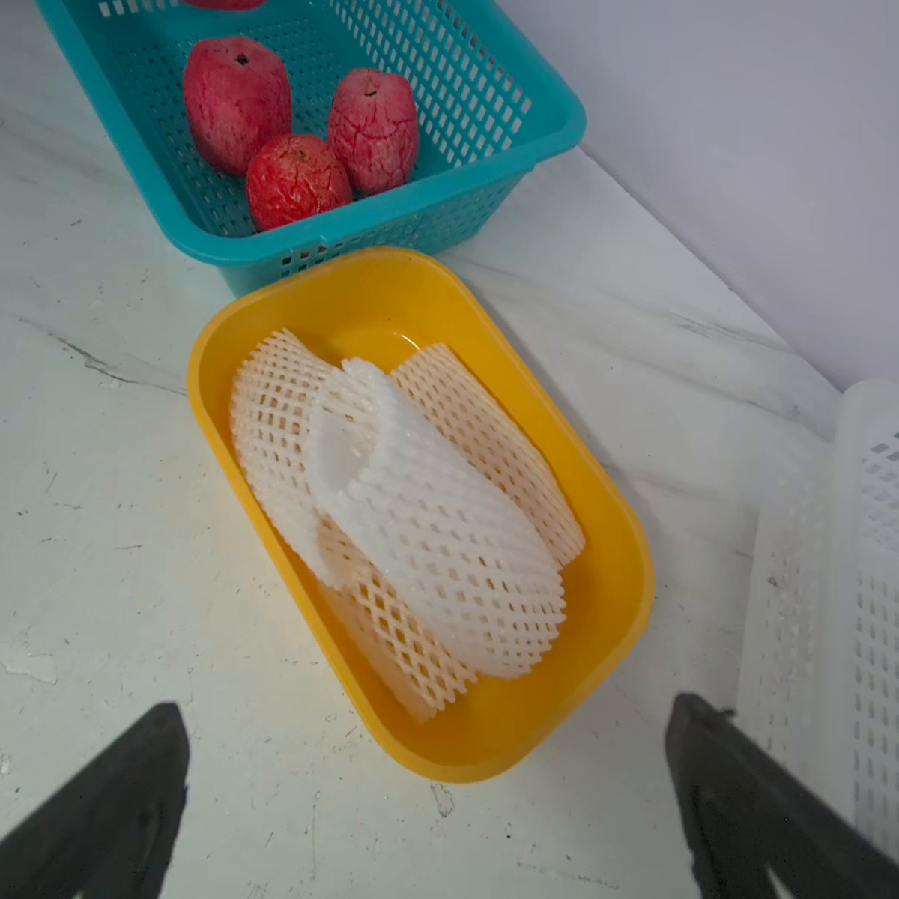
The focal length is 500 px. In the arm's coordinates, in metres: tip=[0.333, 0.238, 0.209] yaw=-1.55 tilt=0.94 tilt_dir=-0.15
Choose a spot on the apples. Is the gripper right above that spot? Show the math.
Apples: at (298, 183)
Spot straight below the gripper: (356, 714)
Offset right in the image: about -0.052 m
Offset up in the image: about 0.268 m
Image right, in the arm's axes = (cos(yaw), sin(yaw)) = (cos(-1.55), sin(-1.55)) = (0.021, -1.000)
Image up, in the arm's axes = (-sin(yaw), cos(yaw)) = (1.000, 0.021)
Move = offset right * image right + offset up * image up = -0.052 * (0.021, -1.000) + 0.268 * (1.000, 0.021) = (0.267, 0.058) m
Target = tip + move = (0.333, 0.238) + (0.267, 0.058) = (0.600, 0.296) m
Distance to move = sqrt(0.267^2 + 0.058^2) = 0.273 m
Lined up (within 0.02 m)? 0.273 >= 0.02, so no
